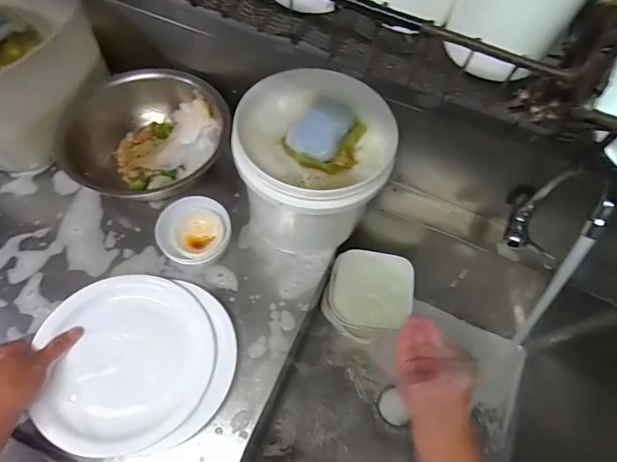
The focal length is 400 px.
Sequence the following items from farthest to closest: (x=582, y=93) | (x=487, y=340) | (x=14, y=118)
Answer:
1. (x=487, y=340)
2. (x=14, y=118)
3. (x=582, y=93)

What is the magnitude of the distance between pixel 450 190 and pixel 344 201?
296 millimetres

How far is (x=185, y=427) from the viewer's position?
1.703 ft

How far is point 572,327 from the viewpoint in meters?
0.75

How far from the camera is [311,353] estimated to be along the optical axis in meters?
0.88

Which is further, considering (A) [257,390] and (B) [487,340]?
(B) [487,340]

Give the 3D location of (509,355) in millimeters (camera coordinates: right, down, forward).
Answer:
(439, 272, 866)

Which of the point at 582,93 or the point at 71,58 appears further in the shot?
the point at 71,58

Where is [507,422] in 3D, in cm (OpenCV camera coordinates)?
(41.5, 39.8, 82.8)

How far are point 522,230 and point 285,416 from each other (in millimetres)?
577

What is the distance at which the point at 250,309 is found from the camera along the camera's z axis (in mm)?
609

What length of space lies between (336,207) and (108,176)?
1.440ft

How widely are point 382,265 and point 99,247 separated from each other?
1.637 feet

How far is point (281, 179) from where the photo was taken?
1.788 ft

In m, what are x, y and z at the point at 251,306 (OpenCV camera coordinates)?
(-0.087, 0.116, 0.611)

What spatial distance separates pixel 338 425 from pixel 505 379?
37.4 centimetres

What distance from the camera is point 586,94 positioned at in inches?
7.64

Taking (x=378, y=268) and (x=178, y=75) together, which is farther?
(x=378, y=268)

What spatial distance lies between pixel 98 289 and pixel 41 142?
0.30 m

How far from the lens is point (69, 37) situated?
627mm

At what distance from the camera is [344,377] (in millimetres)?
864

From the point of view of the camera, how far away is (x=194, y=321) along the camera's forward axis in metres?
0.57

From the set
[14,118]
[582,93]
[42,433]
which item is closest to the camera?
[582,93]
